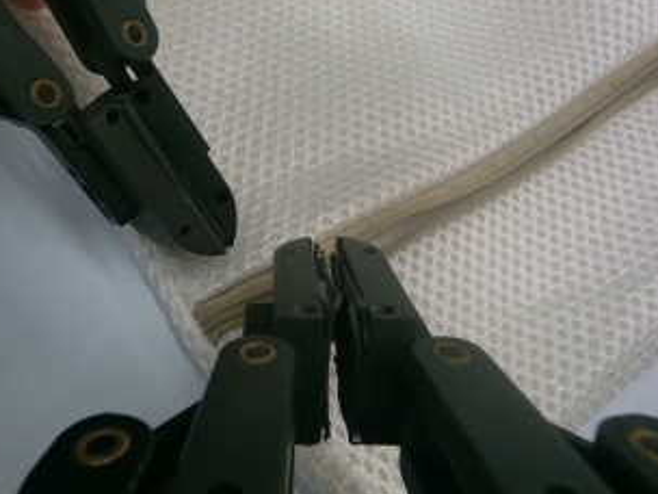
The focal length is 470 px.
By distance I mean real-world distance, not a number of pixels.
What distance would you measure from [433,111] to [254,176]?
2.38 inches

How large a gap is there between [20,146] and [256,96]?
64 millimetres

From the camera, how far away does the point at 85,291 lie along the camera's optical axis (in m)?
0.11

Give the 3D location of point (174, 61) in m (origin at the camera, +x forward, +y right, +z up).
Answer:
(0.116, -0.039, 0.047)

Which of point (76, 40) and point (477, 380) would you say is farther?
point (76, 40)

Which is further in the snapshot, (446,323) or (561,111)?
(561,111)

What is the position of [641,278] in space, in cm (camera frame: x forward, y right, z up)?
(12.9, 8.1, -0.8)

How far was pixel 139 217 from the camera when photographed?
0.10 metres

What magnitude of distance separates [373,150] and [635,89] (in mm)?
101

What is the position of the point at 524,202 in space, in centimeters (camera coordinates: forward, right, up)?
(13.4, 5.3, 1.2)

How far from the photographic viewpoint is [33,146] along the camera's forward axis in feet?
0.39

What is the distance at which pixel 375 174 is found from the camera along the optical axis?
0.391 ft

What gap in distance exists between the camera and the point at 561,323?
118mm

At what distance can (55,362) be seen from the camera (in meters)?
0.10

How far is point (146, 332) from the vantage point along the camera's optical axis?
112mm

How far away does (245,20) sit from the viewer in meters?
0.13

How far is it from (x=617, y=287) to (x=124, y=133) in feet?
0.41

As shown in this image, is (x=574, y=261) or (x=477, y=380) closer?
(x=477, y=380)

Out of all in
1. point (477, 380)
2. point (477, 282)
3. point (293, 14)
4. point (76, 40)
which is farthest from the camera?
point (293, 14)

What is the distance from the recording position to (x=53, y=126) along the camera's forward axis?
0.08m

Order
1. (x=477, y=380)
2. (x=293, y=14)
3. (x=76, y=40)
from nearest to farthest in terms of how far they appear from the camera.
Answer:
(x=477, y=380) < (x=76, y=40) < (x=293, y=14)

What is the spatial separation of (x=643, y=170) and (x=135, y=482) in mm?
162

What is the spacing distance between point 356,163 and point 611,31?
0.371 ft
